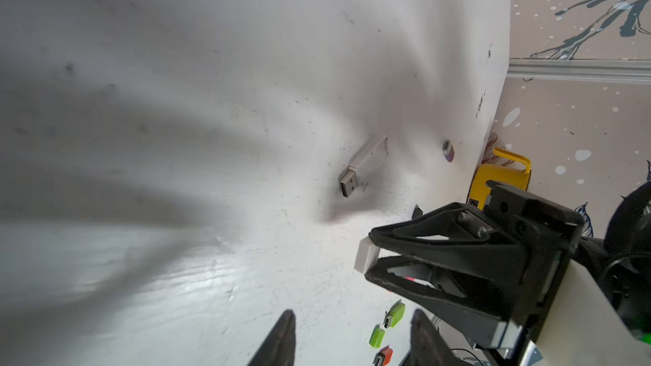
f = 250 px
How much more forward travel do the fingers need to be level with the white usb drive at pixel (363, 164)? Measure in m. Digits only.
0.096

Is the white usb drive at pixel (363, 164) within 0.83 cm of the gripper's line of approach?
No

